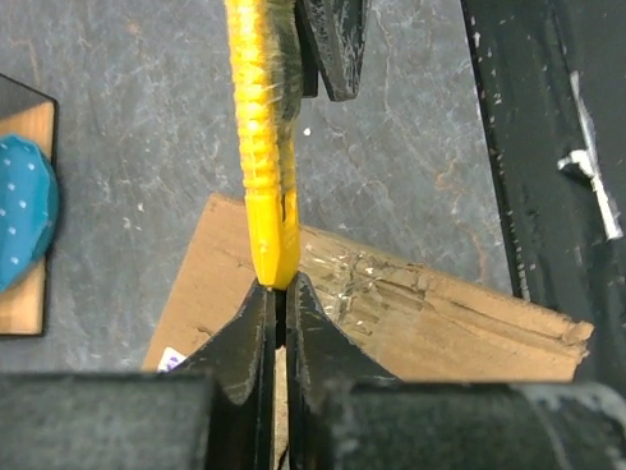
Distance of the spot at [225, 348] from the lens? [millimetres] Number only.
90
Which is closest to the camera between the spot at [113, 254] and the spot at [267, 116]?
spot at [267, 116]
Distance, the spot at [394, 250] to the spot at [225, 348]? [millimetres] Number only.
333
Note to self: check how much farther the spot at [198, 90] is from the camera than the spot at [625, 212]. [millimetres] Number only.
181
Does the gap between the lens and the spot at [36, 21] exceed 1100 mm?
no
